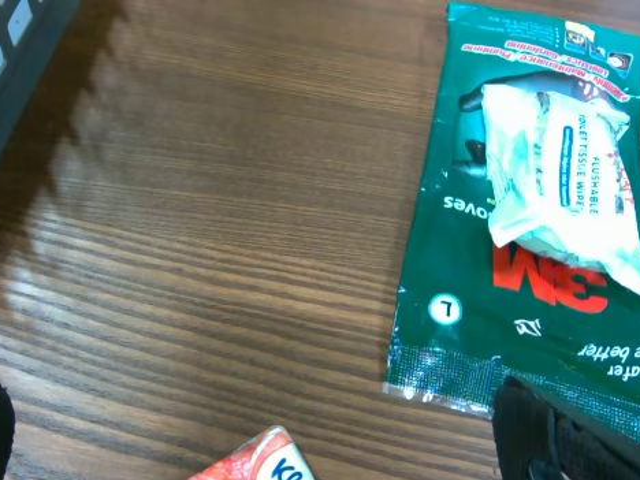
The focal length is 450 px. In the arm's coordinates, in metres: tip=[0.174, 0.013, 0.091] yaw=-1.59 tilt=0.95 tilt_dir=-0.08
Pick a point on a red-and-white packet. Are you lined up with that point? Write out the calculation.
Red-and-white packet: at (260, 472)
Spot straight below the gripper: (239, 442)
Offset right in the picture ≈ 0.008 m
Offset up in the picture ≈ -0.012 m
Picture right, in the arm's axes = (cos(yaw), sin(yaw)) = (cos(-1.59), sin(-1.59)) = (-0.019, -1.000)
Picture up, in the arm's axes = (-sin(yaw), cos(yaw)) = (1.000, -0.019)
Move = offset right × picture right + offset up × picture up = 0.008 × (-0.019, -1.000) + (-0.012) × (1.000, -0.019) = (-0.012, -0.008) m
Target = tip + move = (0.174, 0.013) + (-0.012, -0.008) = (0.162, 0.005) m
Distance to move = √((-0.012)² + (-0.008)²) = 0.014 m
Lined up (within 0.02 m)? 0.014 < 0.02, so yes
